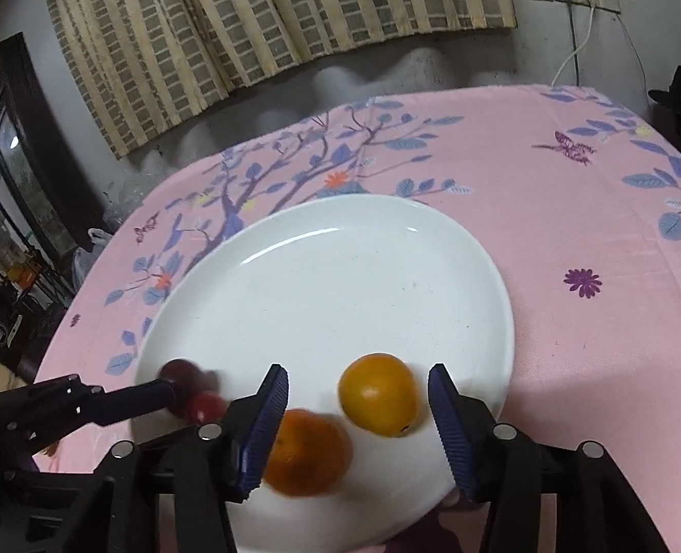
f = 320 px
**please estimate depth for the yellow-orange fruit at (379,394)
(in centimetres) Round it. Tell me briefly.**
The yellow-orange fruit at (379,394) lies at roughly 13 cm from the camera.

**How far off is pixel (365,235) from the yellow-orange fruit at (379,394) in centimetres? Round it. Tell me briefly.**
A straight line from the yellow-orange fruit at (379,394) to pixel (365,235) would be 14 cm long.

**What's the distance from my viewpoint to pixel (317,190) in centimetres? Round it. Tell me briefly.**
The estimated depth of pixel (317,190) from the camera is 33 cm.

